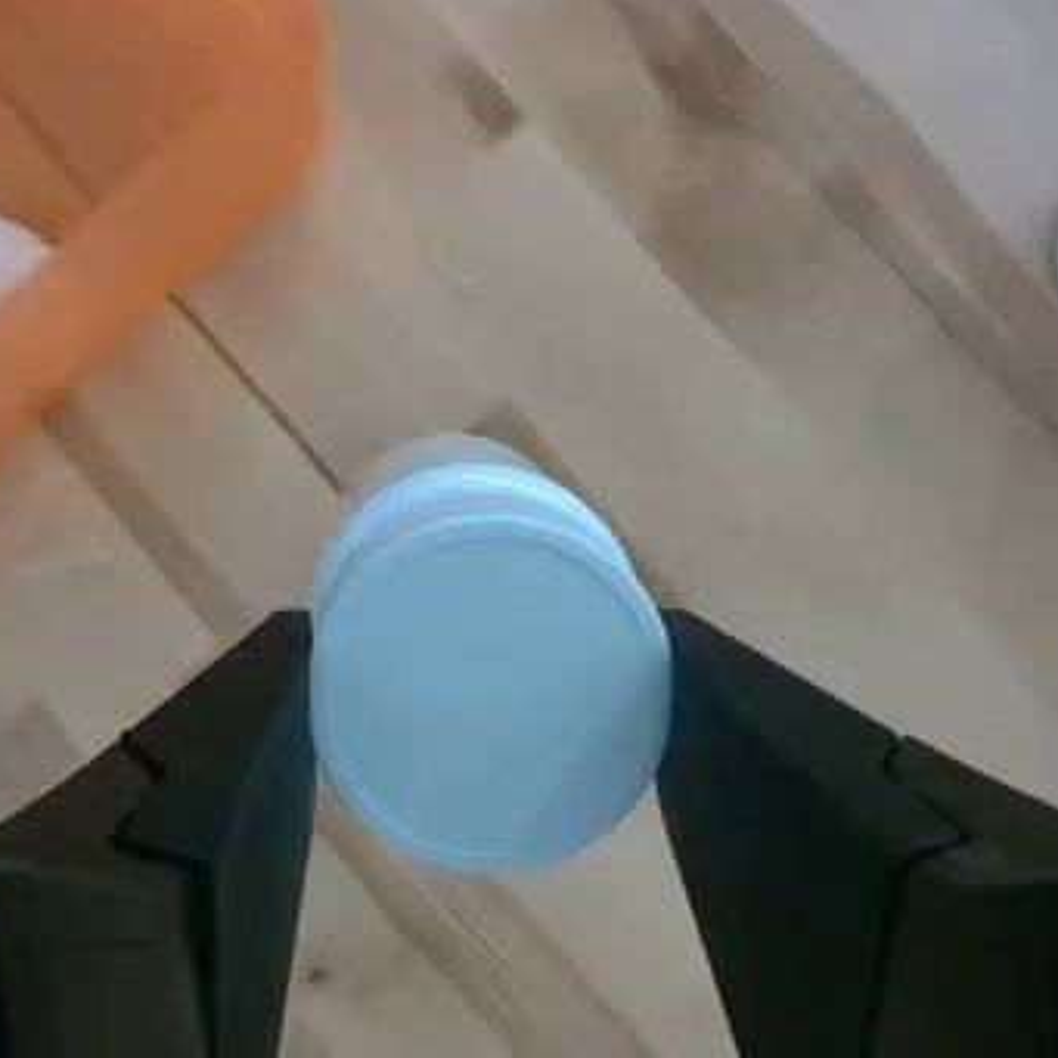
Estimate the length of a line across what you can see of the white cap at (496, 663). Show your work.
Physical size ≈ 3.4 cm
Edges: (311, 663), (668, 663)
Size in the image = 668 - 311 = 357 px
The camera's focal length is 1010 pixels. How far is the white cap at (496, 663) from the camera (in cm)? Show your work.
Distance from the camera = focal length · physical size / size in the image = 1010 · 3.4 / 357 = 9.6 cm
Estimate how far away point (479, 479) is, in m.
0.11
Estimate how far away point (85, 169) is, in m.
0.24
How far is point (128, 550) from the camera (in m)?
0.24
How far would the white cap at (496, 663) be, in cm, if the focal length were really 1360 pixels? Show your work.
Distance from the camera = focal length · physical size / size in the image = 1360 · 3.4 / 357 = 13.0 cm
